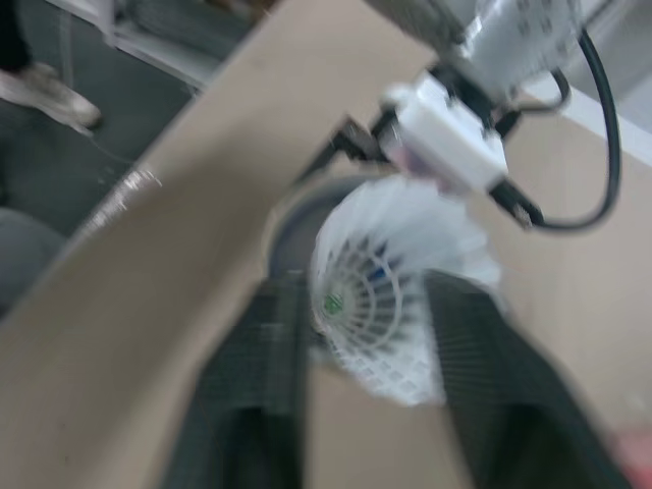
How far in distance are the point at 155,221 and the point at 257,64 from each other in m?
0.199

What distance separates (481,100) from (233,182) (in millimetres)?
175

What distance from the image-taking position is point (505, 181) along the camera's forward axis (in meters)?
0.168

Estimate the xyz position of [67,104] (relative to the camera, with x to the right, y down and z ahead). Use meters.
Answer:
(-0.717, -0.385, 1.087)

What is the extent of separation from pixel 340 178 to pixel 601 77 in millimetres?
186

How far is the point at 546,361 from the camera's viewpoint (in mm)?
64

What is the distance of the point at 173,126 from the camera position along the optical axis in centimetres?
30.1

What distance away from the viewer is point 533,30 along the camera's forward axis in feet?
0.642

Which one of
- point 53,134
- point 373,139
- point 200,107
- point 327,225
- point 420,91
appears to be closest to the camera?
point 327,225

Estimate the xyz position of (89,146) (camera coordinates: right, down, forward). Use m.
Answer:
(-0.648, -0.266, 1.071)

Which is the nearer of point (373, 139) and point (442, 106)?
point (442, 106)

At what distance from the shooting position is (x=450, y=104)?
6.38 inches

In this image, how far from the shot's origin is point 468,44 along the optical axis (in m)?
0.202

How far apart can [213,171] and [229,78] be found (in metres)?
0.110

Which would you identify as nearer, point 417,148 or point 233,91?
point 417,148

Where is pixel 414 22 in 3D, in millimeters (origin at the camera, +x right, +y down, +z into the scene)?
(47, -121, 216)

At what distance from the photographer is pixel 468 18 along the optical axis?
0.202m

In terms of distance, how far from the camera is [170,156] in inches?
11.22

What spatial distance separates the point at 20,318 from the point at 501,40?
28.0cm

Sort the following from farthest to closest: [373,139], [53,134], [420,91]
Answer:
[53,134], [373,139], [420,91]

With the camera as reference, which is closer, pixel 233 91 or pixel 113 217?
pixel 113 217

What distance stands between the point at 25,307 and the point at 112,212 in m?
0.071

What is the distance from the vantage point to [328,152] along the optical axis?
222 millimetres
